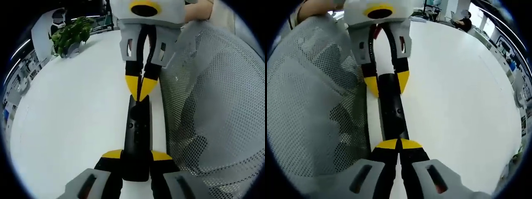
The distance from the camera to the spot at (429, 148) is 12.8 centimeters.
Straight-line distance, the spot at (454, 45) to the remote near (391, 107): 39.9 centimeters.
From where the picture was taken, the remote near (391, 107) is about 14.6 centimeters away.
